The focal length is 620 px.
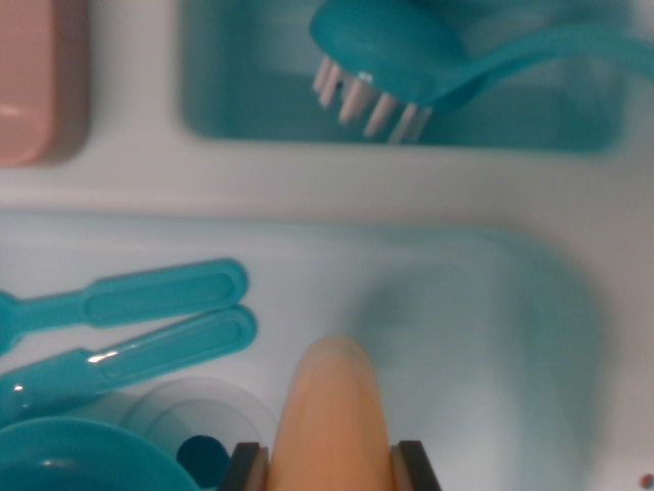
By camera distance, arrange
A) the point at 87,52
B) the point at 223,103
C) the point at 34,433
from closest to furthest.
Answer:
the point at 87,52 → the point at 223,103 → the point at 34,433

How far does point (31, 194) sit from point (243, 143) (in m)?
0.05

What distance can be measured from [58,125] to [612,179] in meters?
0.11

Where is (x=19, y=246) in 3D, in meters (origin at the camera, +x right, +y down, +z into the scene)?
(-0.097, -0.002, 0.197)

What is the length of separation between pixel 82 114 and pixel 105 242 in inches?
3.01

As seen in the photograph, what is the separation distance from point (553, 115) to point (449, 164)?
0.06 metres

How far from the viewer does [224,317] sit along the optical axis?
0.20 meters

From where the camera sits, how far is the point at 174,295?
195 millimetres

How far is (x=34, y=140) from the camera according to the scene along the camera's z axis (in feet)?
0.39

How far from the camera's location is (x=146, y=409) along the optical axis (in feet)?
0.67

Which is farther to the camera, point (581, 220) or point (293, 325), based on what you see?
point (293, 325)

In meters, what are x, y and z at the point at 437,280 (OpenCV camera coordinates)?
(0.033, 0.009, 0.194)

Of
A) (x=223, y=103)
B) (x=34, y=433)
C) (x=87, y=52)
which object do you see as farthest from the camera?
(x=34, y=433)

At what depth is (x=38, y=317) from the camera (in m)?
0.20

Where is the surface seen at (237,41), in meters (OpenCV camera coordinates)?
(-0.024, -0.054, 0.161)

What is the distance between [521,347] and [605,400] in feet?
0.17

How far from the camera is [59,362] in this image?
0.20 meters

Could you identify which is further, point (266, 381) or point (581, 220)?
point (266, 381)

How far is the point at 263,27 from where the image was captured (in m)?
0.17

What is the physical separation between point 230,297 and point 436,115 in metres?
0.08

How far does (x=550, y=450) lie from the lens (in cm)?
16.4

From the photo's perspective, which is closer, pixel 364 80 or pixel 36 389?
pixel 364 80

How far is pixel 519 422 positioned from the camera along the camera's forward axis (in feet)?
0.62
